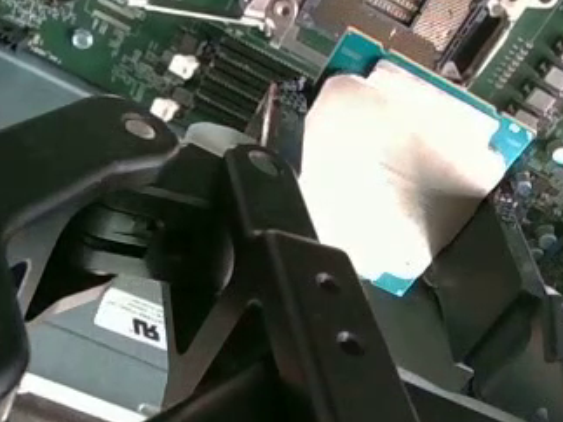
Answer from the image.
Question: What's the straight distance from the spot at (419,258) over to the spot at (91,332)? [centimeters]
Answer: About 9.7 cm apart.

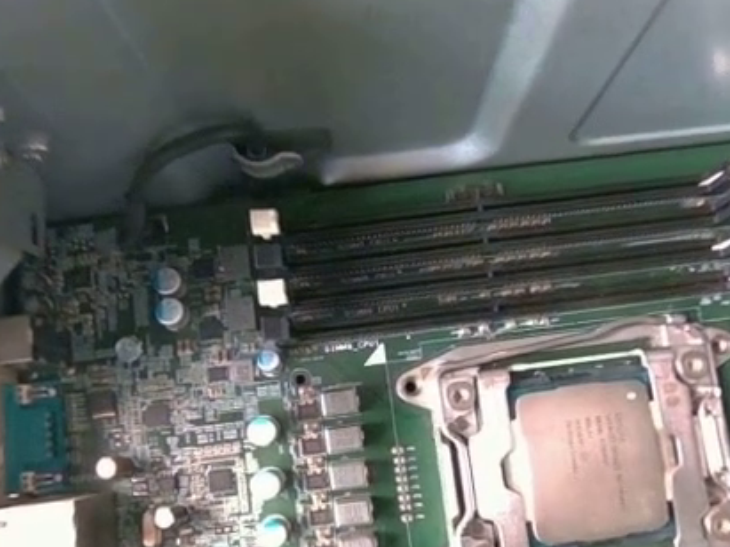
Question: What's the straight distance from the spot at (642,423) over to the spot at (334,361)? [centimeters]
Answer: About 9.0 cm apart.

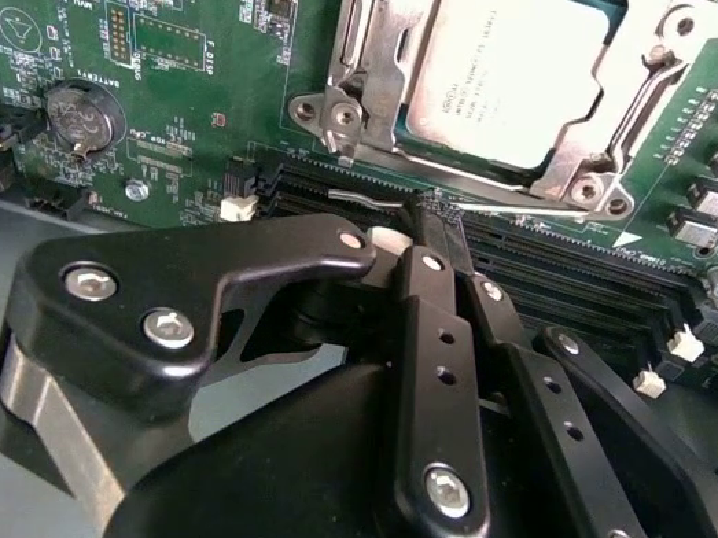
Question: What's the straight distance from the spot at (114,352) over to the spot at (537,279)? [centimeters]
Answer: About 13.8 cm apart.

